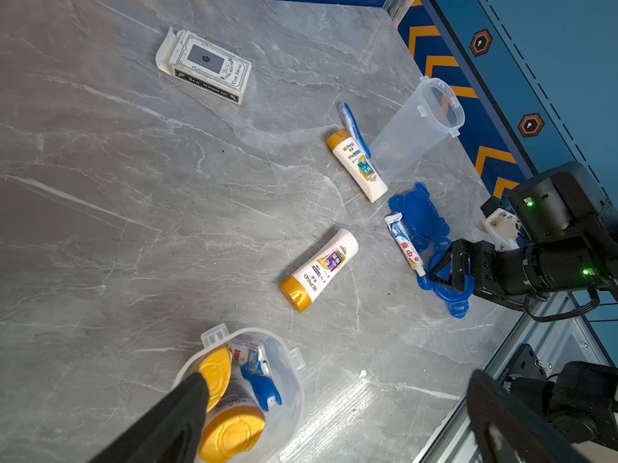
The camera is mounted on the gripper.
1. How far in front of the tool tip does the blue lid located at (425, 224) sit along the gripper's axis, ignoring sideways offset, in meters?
0.363
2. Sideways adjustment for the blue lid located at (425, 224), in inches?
right 6.0
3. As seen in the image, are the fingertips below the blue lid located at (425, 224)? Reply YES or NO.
YES
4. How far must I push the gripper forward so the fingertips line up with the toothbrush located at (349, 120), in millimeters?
429
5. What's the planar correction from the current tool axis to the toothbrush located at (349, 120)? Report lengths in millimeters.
right 17 / up 45
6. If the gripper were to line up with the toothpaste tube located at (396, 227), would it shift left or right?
right
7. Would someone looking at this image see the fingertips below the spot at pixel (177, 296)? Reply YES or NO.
YES
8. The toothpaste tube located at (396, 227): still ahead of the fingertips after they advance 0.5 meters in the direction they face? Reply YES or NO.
NO
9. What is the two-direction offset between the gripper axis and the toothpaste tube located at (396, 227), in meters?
right 0.094 / down 0.099
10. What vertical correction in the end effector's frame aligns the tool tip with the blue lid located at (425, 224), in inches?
down 4.3
